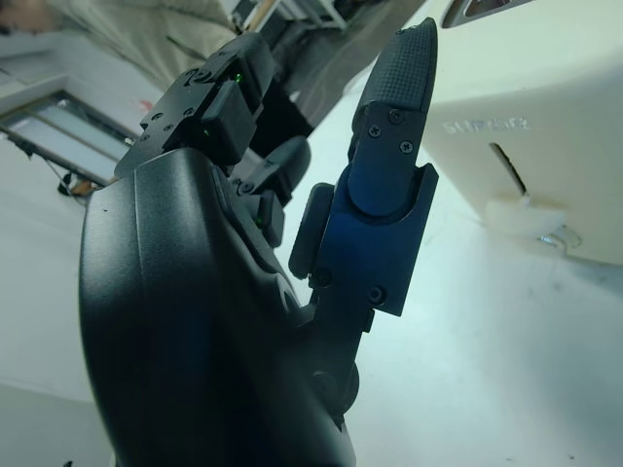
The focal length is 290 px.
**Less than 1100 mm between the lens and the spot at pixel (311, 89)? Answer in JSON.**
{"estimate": false}

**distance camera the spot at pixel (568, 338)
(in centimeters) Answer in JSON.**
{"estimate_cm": 18}

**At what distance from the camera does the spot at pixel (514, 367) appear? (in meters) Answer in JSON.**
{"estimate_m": 0.19}

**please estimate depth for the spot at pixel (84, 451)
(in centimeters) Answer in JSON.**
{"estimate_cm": 127}

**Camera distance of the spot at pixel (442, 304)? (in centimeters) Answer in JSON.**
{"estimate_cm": 24}

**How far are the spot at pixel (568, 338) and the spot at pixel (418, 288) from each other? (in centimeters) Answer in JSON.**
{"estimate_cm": 10}

